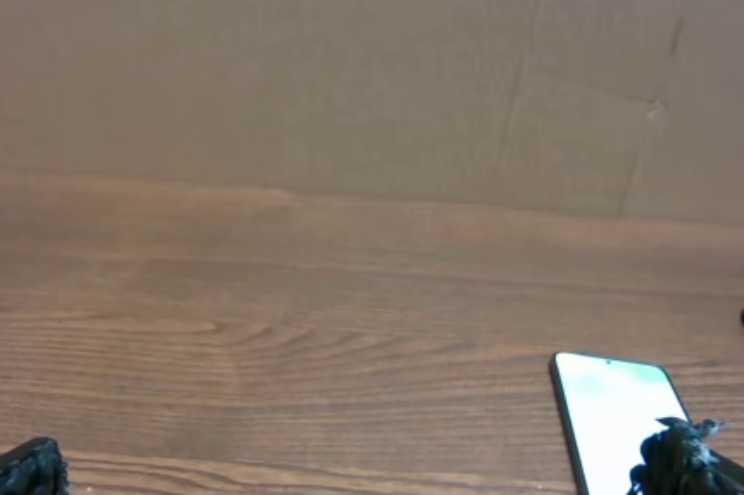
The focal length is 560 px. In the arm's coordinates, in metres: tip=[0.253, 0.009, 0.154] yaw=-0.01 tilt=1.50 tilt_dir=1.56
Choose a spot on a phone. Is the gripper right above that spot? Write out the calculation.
Phone: pixel (617, 392)
Where the gripper would land: below the image
Offset right in the image ≈ 0.192 m
Offset up in the image ≈ 0.204 m
Image right, in the arm's axes = (cos(yaw), sin(yaw)) = (cos(-0.01), sin(-0.01)) = (1.000, -0.010)
Image up, in the arm's axes = (-sin(yaw), cos(yaw)) = (0.010, 1.000)
Move = offset right · image right + offset up · image up = 0.192 · (1.000, -0.010) + 0.204 · (0.010, 1.000) = (0.194, 0.202) m
Target = tip + move = (0.253, 0.009) + (0.194, 0.202) = (0.447, 0.211) m
Length of the move = √(0.194² + 0.202²) = 0.280 m
Lined up (within 0.02 m)? 0.280 ≥ 0.02, so no
